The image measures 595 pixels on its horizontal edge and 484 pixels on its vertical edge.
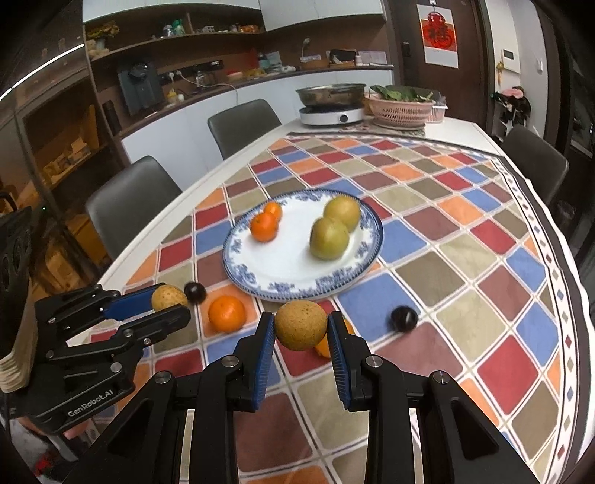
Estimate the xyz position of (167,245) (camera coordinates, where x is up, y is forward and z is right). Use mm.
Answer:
(20, 371, -244)

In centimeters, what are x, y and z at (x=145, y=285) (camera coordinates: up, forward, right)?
(-4.7, 30.9, -25.3)

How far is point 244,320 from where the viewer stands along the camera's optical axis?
224mm

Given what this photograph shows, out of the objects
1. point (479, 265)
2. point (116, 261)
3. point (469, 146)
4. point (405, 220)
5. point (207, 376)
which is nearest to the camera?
point (207, 376)

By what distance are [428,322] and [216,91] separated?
1450 mm

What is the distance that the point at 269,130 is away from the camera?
934 millimetres

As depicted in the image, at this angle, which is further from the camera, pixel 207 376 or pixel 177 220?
pixel 177 220

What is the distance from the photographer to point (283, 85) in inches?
59.82

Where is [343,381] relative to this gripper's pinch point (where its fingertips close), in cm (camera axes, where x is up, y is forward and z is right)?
(-0.8, -5.7, 1.4)

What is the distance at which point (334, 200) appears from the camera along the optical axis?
286 millimetres

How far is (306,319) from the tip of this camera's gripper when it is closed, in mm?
22

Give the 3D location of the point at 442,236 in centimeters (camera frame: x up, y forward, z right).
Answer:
(2.7, 27.2, 19.4)

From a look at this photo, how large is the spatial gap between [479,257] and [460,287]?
0.065m

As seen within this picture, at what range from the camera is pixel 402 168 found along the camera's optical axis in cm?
42.1

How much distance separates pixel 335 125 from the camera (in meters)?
0.723

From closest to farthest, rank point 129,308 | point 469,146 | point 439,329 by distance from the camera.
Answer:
point 129,308 < point 439,329 < point 469,146

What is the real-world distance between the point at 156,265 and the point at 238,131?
73.1 centimetres

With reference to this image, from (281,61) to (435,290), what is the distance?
2.442 meters

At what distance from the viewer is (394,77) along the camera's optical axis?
1293 millimetres

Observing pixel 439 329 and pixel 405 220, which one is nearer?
pixel 439 329

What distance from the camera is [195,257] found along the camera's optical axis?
13.07 inches

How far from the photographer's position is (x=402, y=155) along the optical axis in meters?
0.470

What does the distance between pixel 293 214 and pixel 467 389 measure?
1.067ft

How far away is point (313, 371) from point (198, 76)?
1.848 metres

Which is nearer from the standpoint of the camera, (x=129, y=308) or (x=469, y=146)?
(x=129, y=308)

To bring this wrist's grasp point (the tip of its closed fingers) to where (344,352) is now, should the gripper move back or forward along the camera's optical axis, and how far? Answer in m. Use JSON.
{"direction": "back", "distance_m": 0.046}

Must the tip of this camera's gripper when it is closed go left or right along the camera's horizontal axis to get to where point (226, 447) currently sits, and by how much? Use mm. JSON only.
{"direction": "left", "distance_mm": 20}
